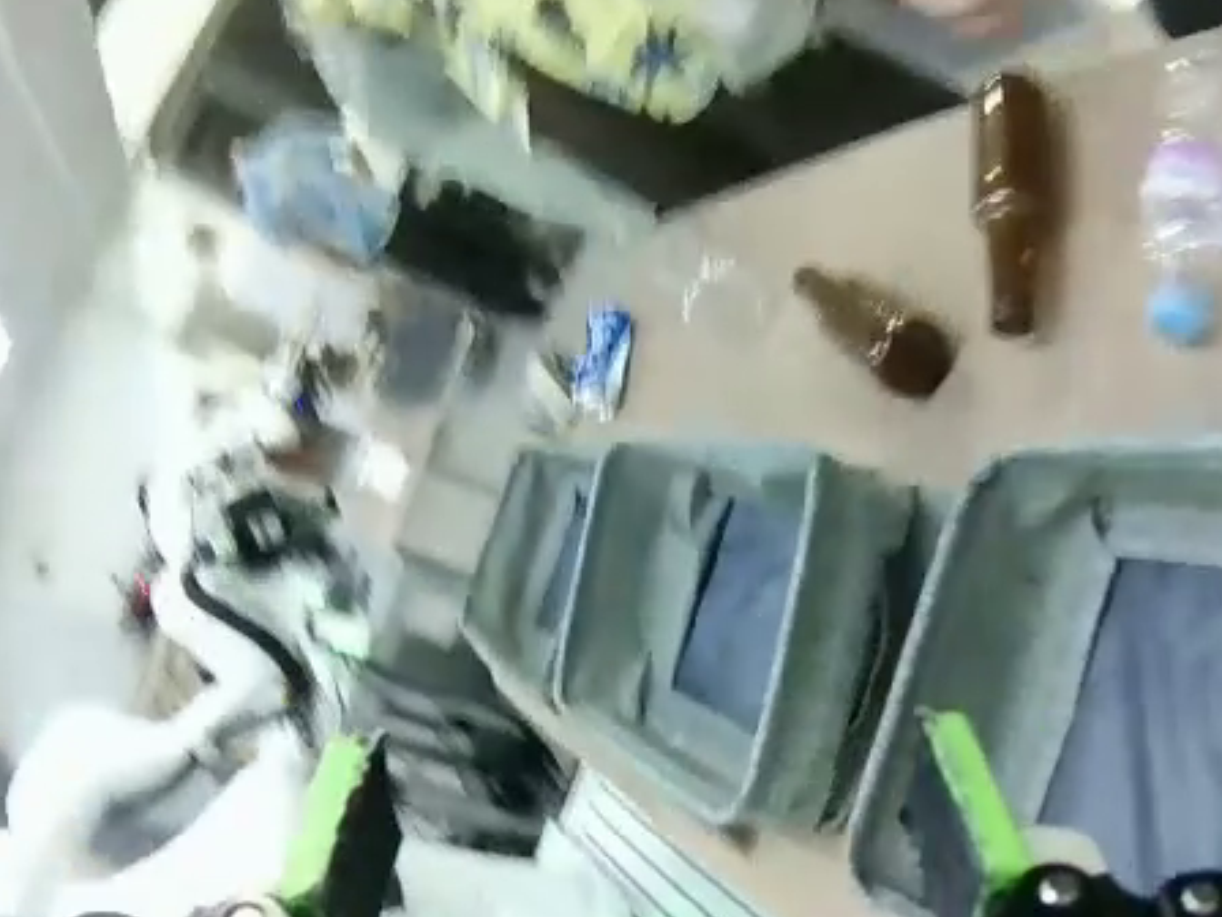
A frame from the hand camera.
Toward the mouth-on brown bottle located at column 1016, row 154, the base-on brown bottle located at column 868, row 320 must move in the image in this vertical direction: up.
For the base-on brown bottle located at column 868, row 320 to be centred across the width of the image, it must move to the left.
